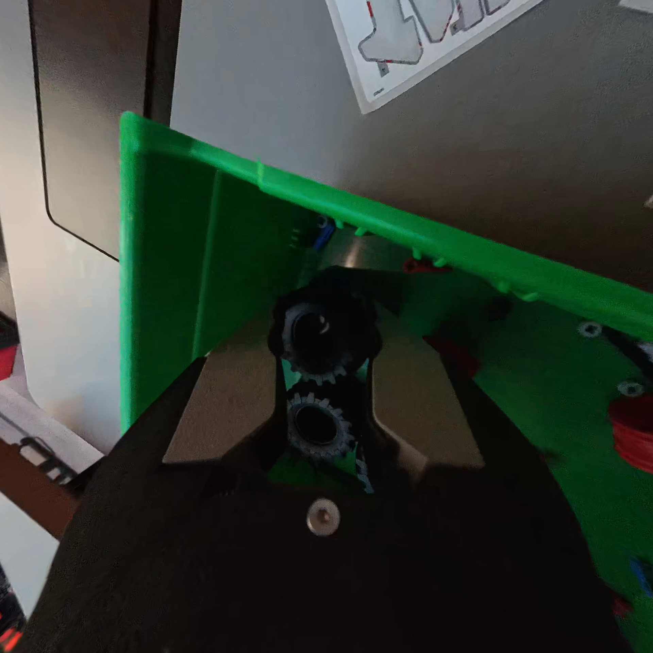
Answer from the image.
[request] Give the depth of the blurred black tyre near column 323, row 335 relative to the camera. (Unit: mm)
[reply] I'd say 135 mm.
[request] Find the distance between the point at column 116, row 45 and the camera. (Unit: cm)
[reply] That's 16.1 cm.
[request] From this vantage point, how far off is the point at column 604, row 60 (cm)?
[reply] 10.1 cm or so.
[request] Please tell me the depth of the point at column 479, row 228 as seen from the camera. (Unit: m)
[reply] 0.132 m from the camera.
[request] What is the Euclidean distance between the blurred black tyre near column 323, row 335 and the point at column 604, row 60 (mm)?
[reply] Estimated: 150 mm.
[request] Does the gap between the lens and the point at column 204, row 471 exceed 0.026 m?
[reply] yes
